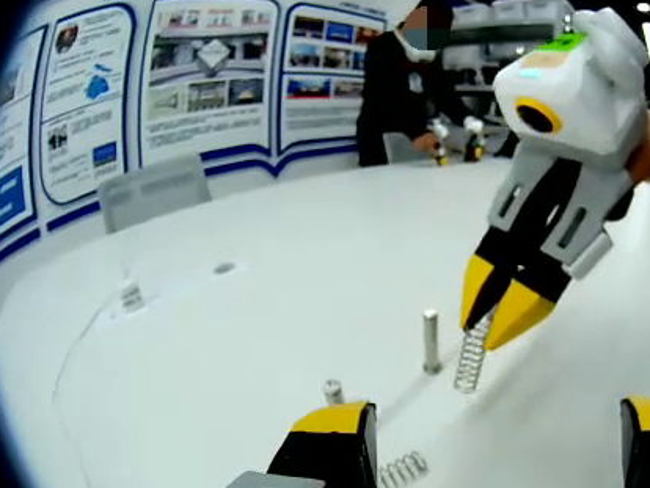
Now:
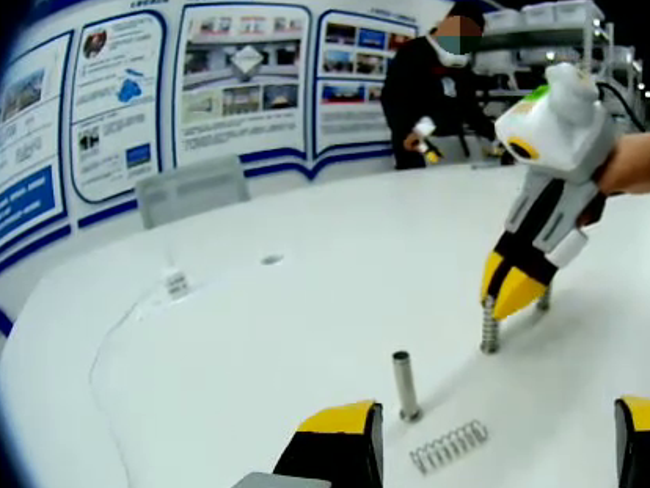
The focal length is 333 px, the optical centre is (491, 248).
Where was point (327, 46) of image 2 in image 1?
[294, 39]
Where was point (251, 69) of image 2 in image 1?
[218, 64]
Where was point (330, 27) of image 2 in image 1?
[298, 20]
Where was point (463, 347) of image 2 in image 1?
[410, 367]
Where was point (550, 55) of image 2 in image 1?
[519, 50]
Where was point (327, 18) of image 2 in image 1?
[296, 11]
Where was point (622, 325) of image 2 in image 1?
[578, 339]
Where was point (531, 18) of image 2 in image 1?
[501, 12]
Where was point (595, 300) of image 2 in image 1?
hidden
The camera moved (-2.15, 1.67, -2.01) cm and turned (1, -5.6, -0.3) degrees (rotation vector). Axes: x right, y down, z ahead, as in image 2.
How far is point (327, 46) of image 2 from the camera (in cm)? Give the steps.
In image 1: (294, 39)
Lens distortion: too large to triangulate
Depth ≈ 181.8 cm
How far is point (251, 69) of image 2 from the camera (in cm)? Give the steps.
In image 1: (218, 64)
Lens distortion: too large to triangulate
Depth ≈ 144.9 cm
